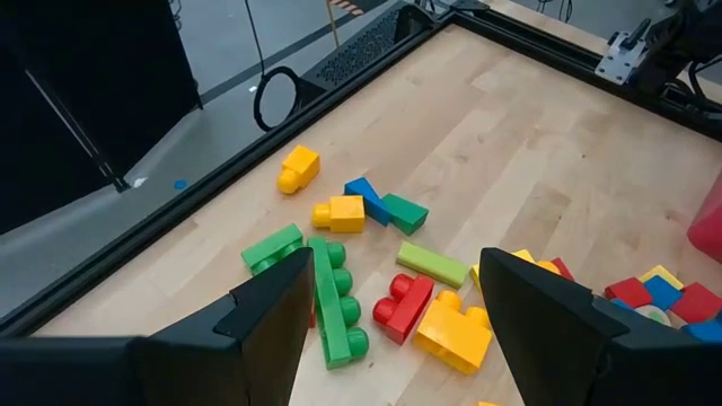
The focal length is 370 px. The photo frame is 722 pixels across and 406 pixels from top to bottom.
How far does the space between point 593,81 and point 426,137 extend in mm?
350

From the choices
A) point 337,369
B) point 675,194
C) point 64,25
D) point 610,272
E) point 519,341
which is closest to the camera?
point 519,341

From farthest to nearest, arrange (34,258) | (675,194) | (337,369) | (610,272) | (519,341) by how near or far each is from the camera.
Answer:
(34,258) > (675,194) > (610,272) > (337,369) > (519,341)

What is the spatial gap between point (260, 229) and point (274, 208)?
0.109 ft

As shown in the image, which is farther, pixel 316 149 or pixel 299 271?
pixel 316 149

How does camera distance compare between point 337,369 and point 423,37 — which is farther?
point 423,37

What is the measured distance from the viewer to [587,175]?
512 mm

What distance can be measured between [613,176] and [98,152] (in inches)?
58.90

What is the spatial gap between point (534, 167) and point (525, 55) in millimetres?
283

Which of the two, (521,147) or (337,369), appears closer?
(337,369)

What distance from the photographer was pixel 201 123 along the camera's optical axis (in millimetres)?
1647

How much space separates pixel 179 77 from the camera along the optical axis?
1520 millimetres

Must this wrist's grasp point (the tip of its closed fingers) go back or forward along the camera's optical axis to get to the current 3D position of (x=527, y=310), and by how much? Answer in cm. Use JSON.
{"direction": "back", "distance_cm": 3.0}

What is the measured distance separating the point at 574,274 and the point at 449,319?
0.595ft

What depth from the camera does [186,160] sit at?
59.86 inches

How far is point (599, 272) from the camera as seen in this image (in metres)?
0.42

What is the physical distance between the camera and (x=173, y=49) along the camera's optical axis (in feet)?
4.71

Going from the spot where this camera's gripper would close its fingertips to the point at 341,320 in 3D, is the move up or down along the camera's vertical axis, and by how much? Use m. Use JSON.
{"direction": "down", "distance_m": 0.086}

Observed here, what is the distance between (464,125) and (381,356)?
35.9 cm

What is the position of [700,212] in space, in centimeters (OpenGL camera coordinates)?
(44.5, -0.8, -48.0)

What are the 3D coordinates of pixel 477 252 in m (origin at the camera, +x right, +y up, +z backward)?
(0.133, -0.053, -0.426)

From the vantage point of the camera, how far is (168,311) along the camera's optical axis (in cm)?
36.0

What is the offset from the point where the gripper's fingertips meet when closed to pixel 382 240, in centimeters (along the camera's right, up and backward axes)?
(1.2, -2.0, -31.5)

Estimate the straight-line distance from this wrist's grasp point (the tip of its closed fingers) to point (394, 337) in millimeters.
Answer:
263

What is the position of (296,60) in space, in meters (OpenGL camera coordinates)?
(-0.369, 0.798, -1.983)

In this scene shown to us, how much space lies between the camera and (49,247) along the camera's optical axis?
125.2 cm

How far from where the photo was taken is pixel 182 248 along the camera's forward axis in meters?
0.40
